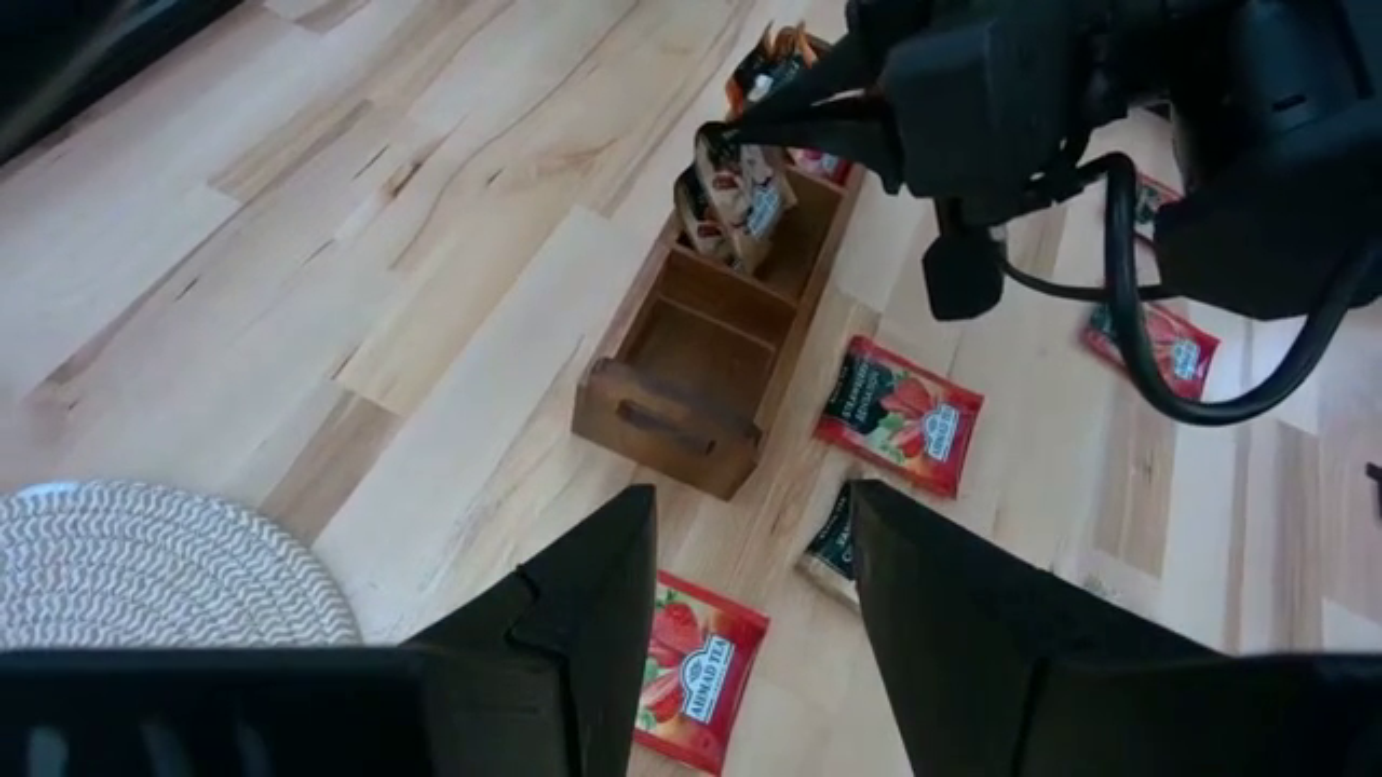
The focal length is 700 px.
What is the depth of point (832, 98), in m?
0.281
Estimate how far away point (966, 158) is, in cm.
20.6
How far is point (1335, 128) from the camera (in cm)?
15.6
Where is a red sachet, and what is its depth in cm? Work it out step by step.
Pixel: (899, 417)
Edges: (835, 384), (965, 447)
Span in pixels = sqrt((965 - 835)**2 + (447 - 384)**2) = 144 px
Real span ~ 7.2 cm
Distance = focal length * real span / span in pixels = 700 * 7.2 / 144 = 35.0 cm
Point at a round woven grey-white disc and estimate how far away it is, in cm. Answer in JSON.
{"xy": [145, 564], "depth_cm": 25.3}
